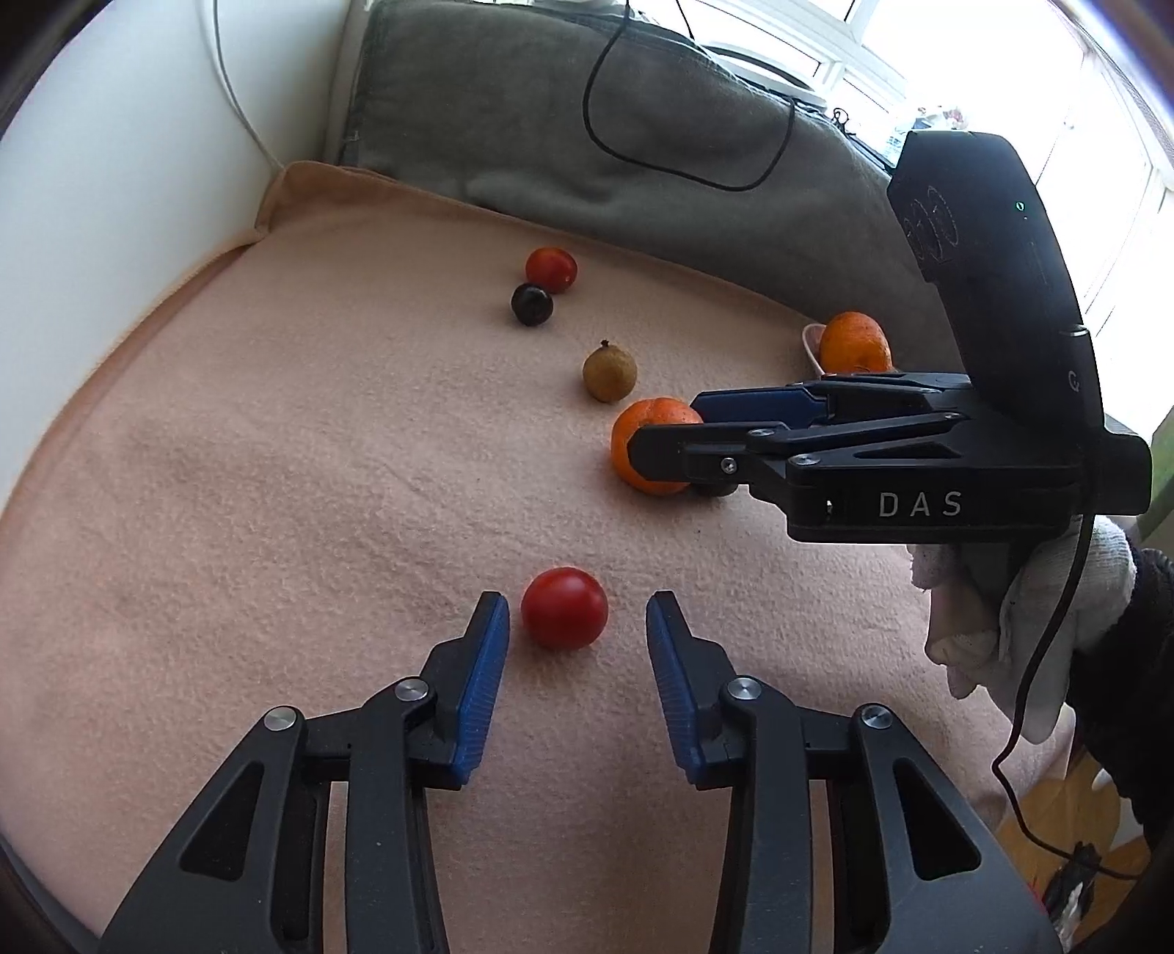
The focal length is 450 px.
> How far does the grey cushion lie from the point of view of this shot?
25.5 centimeters
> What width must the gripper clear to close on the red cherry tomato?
2.6 centimeters
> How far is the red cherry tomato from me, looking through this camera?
12.3 centimeters
